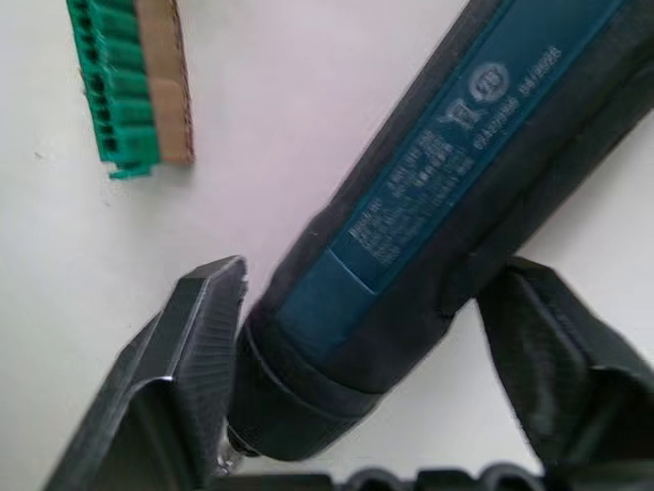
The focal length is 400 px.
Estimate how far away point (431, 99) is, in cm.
7.1
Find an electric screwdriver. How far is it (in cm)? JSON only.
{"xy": [534, 86], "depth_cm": 6.5}
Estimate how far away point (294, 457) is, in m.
0.104
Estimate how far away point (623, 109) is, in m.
0.067
